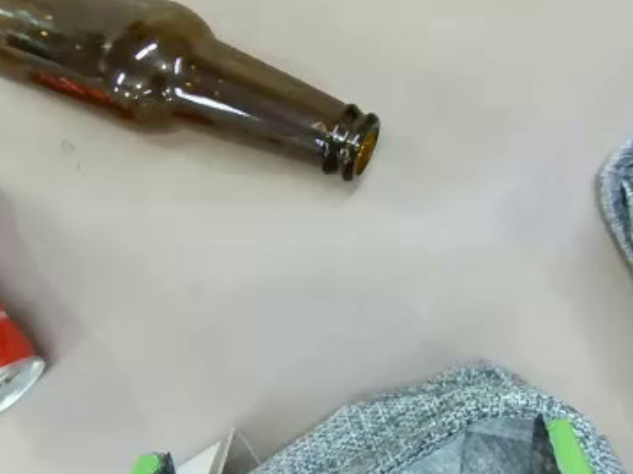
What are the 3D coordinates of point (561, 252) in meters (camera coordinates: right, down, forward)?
(0.093, 0.005, 0.230)

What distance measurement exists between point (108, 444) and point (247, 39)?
0.18 m

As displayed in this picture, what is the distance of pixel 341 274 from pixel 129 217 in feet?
0.29

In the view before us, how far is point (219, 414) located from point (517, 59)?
0.18 meters

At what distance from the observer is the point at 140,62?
21.8 cm

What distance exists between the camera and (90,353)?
0.25 m

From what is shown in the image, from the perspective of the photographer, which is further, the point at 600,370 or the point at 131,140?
the point at 131,140

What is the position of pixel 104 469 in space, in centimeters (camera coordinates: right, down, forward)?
(-8.5, 9.5, 23.9)

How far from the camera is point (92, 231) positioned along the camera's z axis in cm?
25.6

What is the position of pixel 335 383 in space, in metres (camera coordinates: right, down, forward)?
(0.008, 0.054, 0.233)

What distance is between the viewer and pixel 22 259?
0.26 metres

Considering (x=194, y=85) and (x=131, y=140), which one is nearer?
(x=194, y=85)

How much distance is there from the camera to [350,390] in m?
0.23

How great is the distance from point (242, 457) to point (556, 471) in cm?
14.8

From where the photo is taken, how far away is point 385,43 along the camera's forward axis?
0.25 m

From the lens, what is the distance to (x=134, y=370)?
244 millimetres

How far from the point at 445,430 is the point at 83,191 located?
0.584 ft

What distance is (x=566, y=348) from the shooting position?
0.735 ft

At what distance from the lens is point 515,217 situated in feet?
0.77

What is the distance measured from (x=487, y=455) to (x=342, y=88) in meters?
0.15
